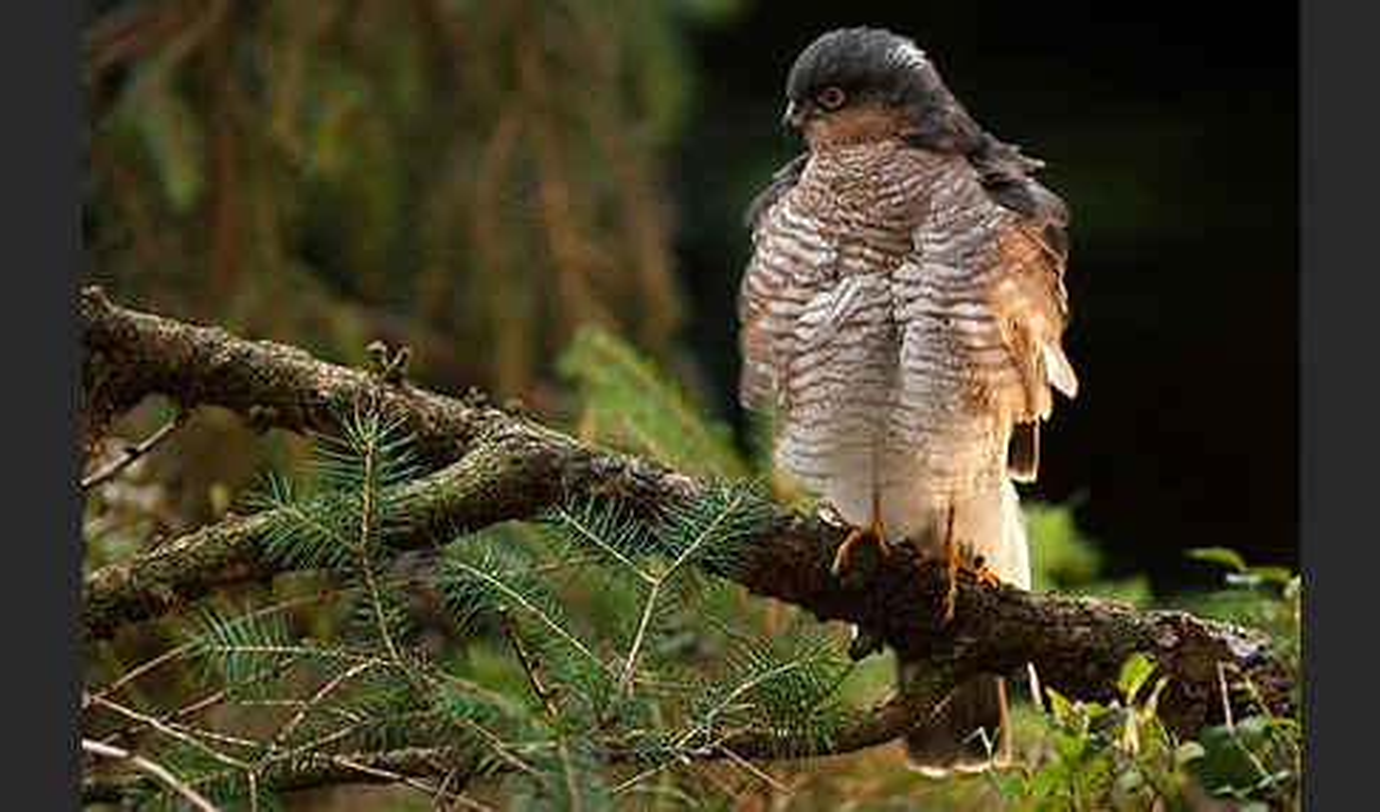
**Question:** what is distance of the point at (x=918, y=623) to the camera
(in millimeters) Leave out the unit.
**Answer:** 837

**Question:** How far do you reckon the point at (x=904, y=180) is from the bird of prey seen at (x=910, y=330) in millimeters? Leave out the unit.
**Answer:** 63

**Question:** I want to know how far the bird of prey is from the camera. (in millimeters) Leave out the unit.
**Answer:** 861

